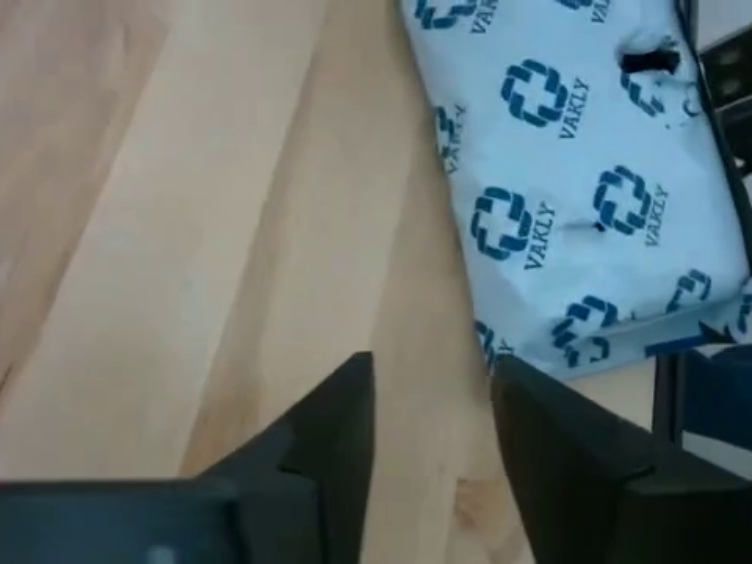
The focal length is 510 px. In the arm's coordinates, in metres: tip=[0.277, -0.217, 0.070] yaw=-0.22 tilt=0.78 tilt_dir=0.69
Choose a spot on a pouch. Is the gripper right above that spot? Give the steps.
Pouch: pixel (572, 173)
Where the gripper would land: (320, 386)
Offset right in the picture ≈ 0.076 m
Offset up in the picture ≈ 0.074 m
Picture right, in the arm's axes = (cos(yaw), sin(yaw)) = (cos(-0.22), sin(-0.22)) = (0.976, -0.218)
Picture up, in the arm's axes = (-sin(yaw), cos(yaw)) = (0.218, 0.976)
Move = offset right · picture right + offset up · picture up = 0.076 · (0.976, -0.218) + 0.074 · (0.218, 0.976) = (0.090, 0.056) m
New position = tip + move = (0.277, -0.217) + (0.090, 0.056) = (0.367, -0.161) m
Length of the move = √(0.090² + 0.056²) = 0.106 m
Lined up (within 0.02 m)? 0.106 ≥ 0.02, so no
